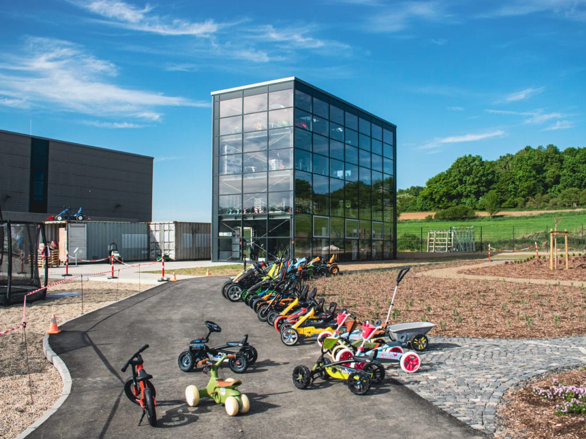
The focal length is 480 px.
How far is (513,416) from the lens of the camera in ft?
17.0

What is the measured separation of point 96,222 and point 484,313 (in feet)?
96.9

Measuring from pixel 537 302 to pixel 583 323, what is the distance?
2839mm

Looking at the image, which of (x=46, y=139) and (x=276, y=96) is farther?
(x=46, y=139)

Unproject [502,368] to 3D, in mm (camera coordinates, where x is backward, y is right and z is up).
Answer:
(-7013, 3153, -2243)

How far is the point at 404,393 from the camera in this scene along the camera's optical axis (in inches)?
242

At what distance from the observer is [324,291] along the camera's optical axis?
15873 millimetres

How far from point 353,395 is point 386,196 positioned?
34.0 meters

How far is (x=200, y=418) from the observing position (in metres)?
5.46

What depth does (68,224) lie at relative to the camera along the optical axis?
3292 centimetres

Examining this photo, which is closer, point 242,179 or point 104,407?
point 104,407

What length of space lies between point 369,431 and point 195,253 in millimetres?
33919

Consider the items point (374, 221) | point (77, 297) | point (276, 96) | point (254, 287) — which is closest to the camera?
point (254, 287)

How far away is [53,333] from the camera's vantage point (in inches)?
398

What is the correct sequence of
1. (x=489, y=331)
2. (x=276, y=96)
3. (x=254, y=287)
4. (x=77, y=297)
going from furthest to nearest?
(x=276, y=96), (x=77, y=297), (x=254, y=287), (x=489, y=331)

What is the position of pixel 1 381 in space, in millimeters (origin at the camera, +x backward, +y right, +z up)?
(-7117, -4241, -2369)

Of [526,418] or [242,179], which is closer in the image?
[526,418]

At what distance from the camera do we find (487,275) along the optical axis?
20536 millimetres

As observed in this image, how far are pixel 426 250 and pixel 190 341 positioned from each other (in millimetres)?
47393

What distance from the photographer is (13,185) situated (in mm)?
43610

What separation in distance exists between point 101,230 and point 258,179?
40.5 ft

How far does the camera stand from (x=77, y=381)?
6.95 metres

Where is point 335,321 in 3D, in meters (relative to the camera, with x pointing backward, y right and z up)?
(-9.78, 0.88, -2.10)
